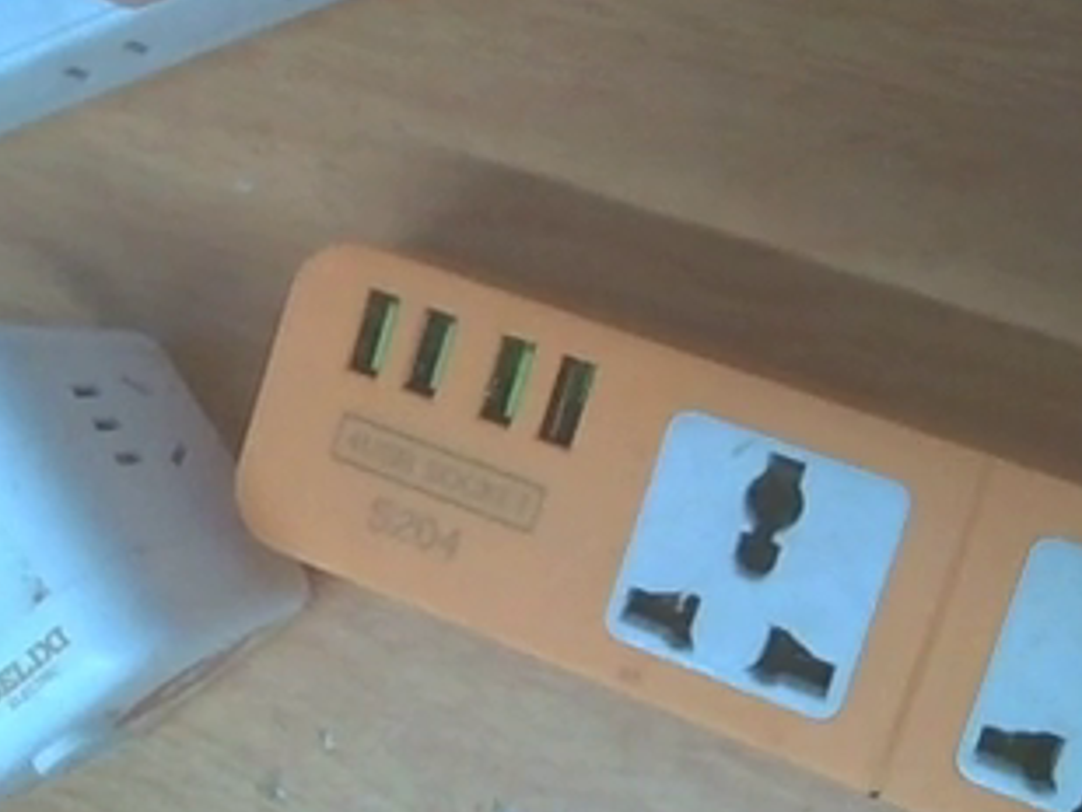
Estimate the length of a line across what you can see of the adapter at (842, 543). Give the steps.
Real size ≈ 4.6 cm
Edge pixels: (772, 751), (884, 422)
Apparent size = √((884 - 772)² + (751 - 422)²) = 348 px
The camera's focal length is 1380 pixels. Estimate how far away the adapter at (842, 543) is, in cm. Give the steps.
Distance = focal length · real size / apparent size = 1380 · 4.6 / 348 = 18.2 cm
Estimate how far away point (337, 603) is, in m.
0.237
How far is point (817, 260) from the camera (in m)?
0.214
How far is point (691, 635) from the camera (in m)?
0.188
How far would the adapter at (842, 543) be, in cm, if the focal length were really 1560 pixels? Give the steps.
Distance = focal length · real size / apparent size = 1560 · 4.6 / 348 = 20.6 cm
